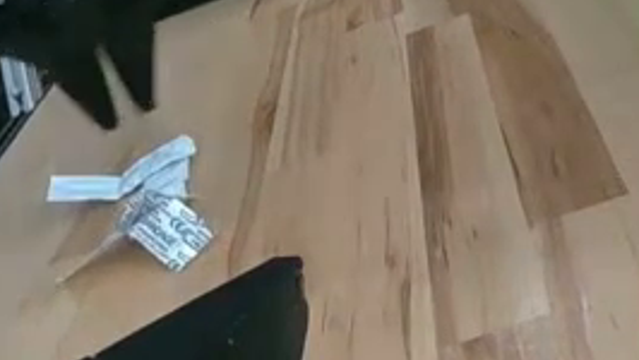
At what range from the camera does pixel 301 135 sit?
1.520 feet

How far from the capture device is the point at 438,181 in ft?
1.206

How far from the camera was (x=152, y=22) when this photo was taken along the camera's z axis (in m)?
0.522

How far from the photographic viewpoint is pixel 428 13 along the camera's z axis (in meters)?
0.527

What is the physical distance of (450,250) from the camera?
324mm

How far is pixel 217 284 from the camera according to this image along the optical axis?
1.250 ft

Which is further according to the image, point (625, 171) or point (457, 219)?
point (457, 219)

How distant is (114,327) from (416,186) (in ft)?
0.506

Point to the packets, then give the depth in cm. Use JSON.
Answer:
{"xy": [162, 224], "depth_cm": 41.7}

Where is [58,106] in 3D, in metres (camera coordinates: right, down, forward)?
(-0.201, -0.059, 0.676)

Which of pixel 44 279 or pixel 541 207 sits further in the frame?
pixel 44 279

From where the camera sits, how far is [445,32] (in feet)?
1.614

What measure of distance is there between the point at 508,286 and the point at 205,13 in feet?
1.645

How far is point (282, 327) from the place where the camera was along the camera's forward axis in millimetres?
100

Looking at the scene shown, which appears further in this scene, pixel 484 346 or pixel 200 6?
pixel 200 6

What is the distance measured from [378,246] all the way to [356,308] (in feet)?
0.120

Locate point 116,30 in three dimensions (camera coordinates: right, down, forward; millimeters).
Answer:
(-117, -90, 494)

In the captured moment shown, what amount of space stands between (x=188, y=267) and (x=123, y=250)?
0.185 feet
